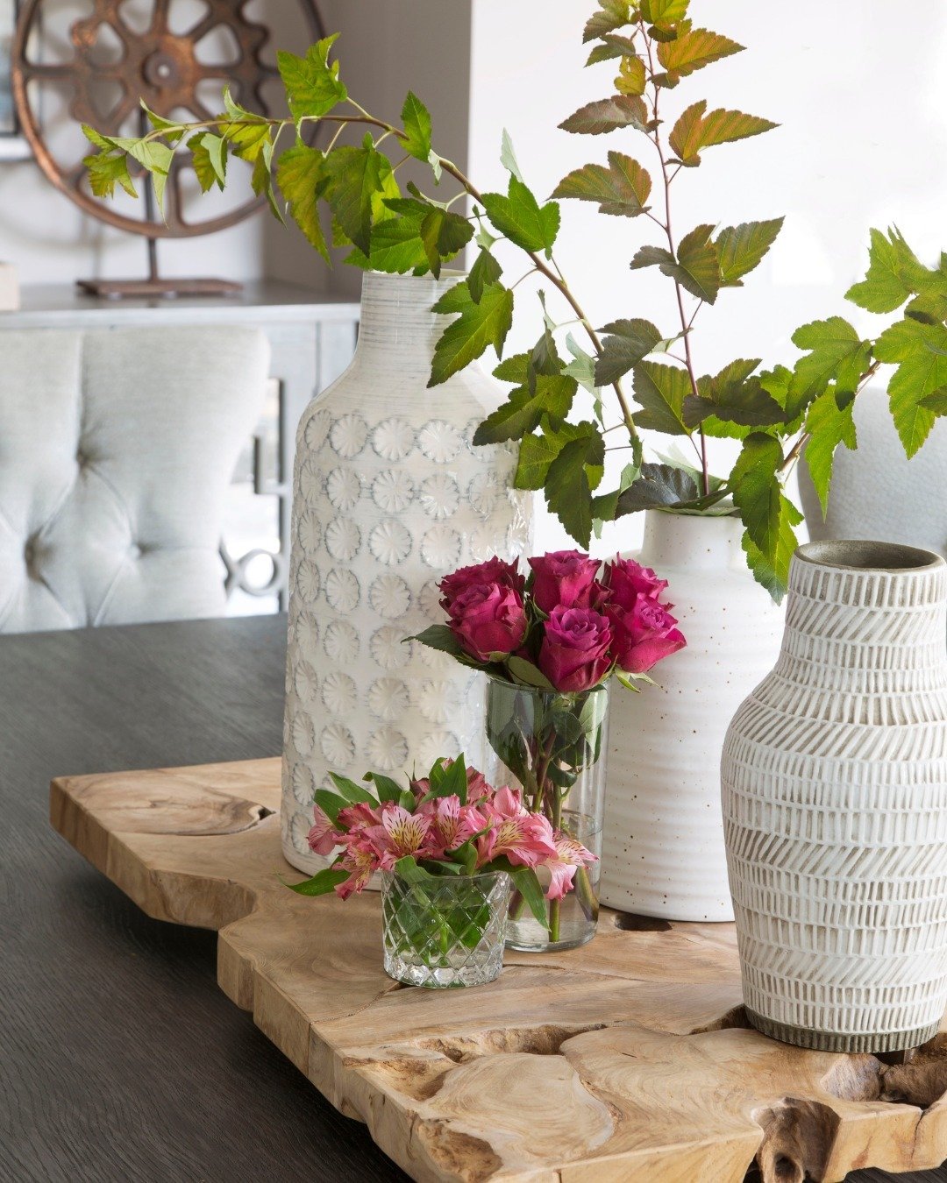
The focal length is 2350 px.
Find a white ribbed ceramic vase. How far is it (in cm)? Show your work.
Position in the image: (386, 553)
Endpoints: (315, 869), (429, 278)
Span in pixels = sqrt((429 - 315)^2 + (869 - 278)^2) = 602 px
Physical span ≈ 41.0 cm
Distance from the camera = focal length * physical span / span in pixels = 2350 * 41.0 / 602 = 160.0 cm
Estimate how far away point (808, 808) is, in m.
1.361
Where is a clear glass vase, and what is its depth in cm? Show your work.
Position in the image: (553, 789)
Endpoints: (544, 690), (565, 948)
Span in pixels = sqrt((565 - 544)^2 + (948 - 690)^2) = 259 px
Physical span ≈ 16.7 cm
Distance from the camera = focal length * physical span / span in pixels = 2350 * 16.7 / 259 = 151.5 cm
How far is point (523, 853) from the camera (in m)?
1.440
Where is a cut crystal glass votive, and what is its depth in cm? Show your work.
Position in the image: (444, 929)
Endpoints: (382, 938), (506, 918)
Span in pixels = sqrt((506 - 382)^2 + (938 - 918)^2) = 126 px
Physical span ≈ 7.7 cm
Distance from the camera = focal length * physical span / span in pixels = 2350 * 7.7 / 126 = 143.6 cm
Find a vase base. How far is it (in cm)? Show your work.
Position in the image: (842, 1037)
Endpoints: (750, 1021), (932, 1037)
Span in pixels = sqrt((932 - 750)^2 + (1037 - 1021)^2) = 183 px
Physical span ≈ 10.9 cm
Distance from the camera = focal length * physical span / span in pixels = 2350 * 10.9 / 183 = 140.0 cm
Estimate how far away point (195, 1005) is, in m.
1.543
